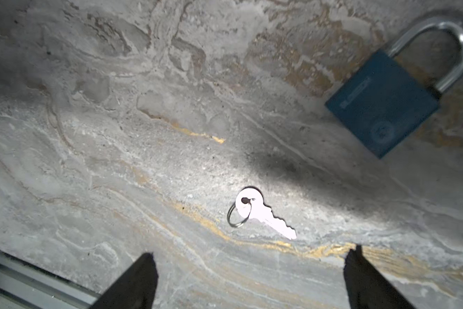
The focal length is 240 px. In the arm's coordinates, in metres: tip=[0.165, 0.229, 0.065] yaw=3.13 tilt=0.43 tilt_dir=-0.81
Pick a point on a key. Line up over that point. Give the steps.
Key: pixel (263, 213)
Where the gripper would land: (275, 202)
Offset right in the image: about -0.009 m
Offset up in the image: about -0.008 m
Image right, in the arm's axes = (cos(yaw), sin(yaw)) = (cos(3.13), sin(3.13)) = (-1.000, 0.012)
Image up, in the arm's axes = (-sin(yaw), cos(yaw)) = (-0.012, -1.000)
Move = offset right * image right + offset up * image up = -0.009 * (-1.000, 0.012) + (-0.008) * (-0.012, -1.000) = (0.009, 0.008) m
Goal = tip + move = (0.165, 0.229) + (0.009, 0.008) = (0.174, 0.237) m
Distance to move = sqrt(0.009^2 + 0.008^2) = 0.012 m
Already lined up (within 0.02 m)? 0.012 < 0.02, so yes
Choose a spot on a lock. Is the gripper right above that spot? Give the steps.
Lock: pixel (384, 105)
Where the gripper would land: (275, 202)
Offset right in the image: about 0.053 m
Offset up in the image: about 0.059 m
Image right, in the arm's axes = (cos(yaw), sin(yaw)) = (cos(3.13), sin(3.13)) = (-1.000, 0.012)
Image up, in the arm's axes = (-sin(yaw), cos(yaw)) = (-0.012, -1.000)
Move = offset right * image right + offset up * image up = 0.053 * (-1.000, 0.012) + 0.059 * (-0.012, -1.000) = (-0.054, -0.058) m
Goal = tip + move = (0.165, 0.229) + (-0.054, -0.058) = (0.111, 0.171) m
Distance to move = sqrt((-0.054)^2 + (-0.058)^2) = 0.079 m
Lined up (within 0.02 m)? 0.079 >= 0.02, so no
